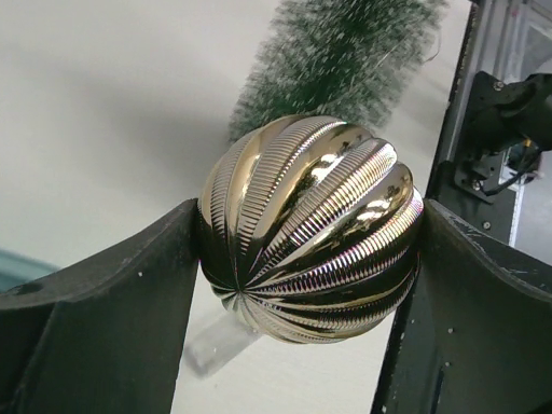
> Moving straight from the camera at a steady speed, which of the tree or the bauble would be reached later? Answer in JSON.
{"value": "the tree"}
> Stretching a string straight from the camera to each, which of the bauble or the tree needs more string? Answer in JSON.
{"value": "the tree"}
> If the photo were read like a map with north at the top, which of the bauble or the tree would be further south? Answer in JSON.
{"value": "the bauble"}
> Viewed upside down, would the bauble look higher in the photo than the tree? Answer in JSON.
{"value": "yes"}
